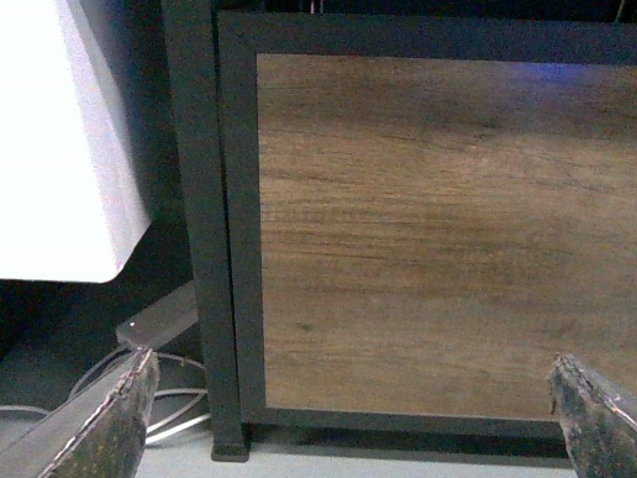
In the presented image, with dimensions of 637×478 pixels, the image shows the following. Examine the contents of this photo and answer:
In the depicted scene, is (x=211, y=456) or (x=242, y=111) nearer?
(x=242, y=111)

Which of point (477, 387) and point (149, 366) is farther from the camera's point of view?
point (477, 387)

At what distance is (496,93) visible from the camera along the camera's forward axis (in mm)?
358

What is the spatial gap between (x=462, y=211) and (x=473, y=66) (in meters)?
0.114

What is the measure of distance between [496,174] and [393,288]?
0.135m

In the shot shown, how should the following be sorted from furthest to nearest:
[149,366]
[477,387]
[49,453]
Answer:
[477,387]
[149,366]
[49,453]

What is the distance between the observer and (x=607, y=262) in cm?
43.2

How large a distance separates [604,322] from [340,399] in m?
0.281

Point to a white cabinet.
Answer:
(14, 111)

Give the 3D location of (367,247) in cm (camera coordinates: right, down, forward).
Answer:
(4.2, 0.8, 42.8)

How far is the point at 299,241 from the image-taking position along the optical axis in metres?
0.427

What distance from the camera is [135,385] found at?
0.087 m

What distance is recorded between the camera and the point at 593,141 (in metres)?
0.376

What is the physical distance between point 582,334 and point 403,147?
0.270 m

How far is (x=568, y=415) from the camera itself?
0.304ft

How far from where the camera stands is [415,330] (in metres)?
0.482

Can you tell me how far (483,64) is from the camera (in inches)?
13.71

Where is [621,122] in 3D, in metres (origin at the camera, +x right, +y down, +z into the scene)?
(0.223, -0.085, 0.369)
